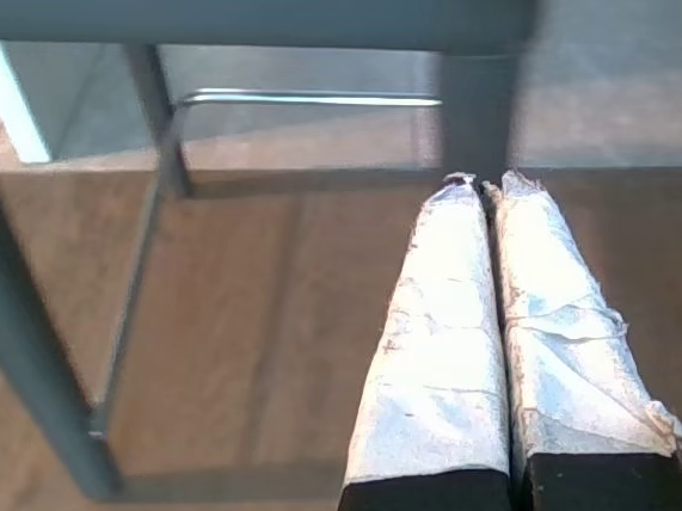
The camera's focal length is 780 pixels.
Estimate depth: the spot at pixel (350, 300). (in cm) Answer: That's 91.2 cm.
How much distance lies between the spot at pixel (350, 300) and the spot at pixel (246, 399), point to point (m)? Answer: About 0.167 m, straight-line.
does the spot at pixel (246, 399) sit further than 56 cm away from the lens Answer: Yep
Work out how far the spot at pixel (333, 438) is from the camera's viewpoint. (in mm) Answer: The depth is 805 mm.
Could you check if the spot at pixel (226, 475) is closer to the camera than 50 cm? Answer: Nope
